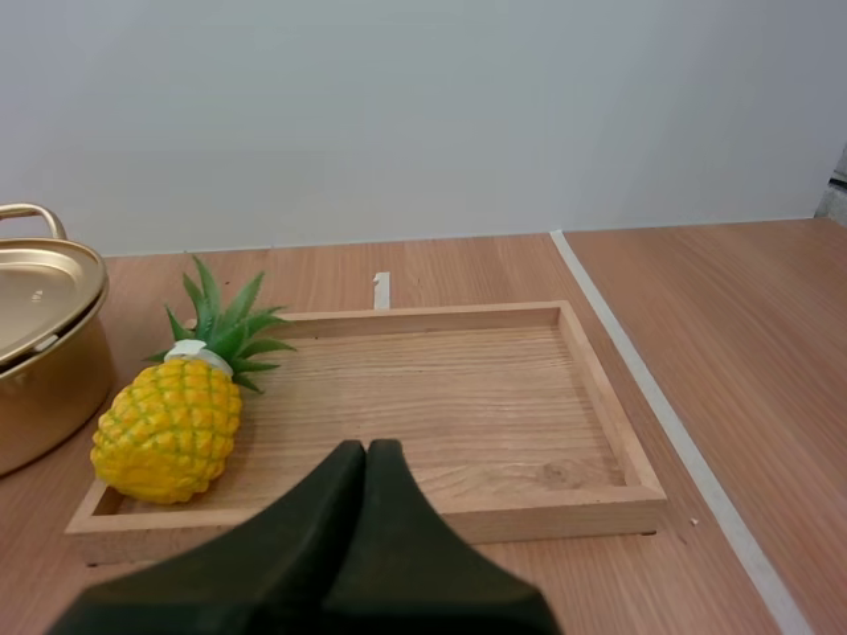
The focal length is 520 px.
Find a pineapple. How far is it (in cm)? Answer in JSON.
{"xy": [166, 433], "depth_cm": 21.9}
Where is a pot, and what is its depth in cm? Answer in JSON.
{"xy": [57, 373], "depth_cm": 26.5}
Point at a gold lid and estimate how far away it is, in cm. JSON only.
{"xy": [50, 277], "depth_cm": 30.8}
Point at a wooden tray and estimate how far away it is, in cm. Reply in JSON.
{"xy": [495, 396], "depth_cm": 30.0}
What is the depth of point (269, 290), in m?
0.42
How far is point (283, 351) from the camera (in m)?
0.34
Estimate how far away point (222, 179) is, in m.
0.44
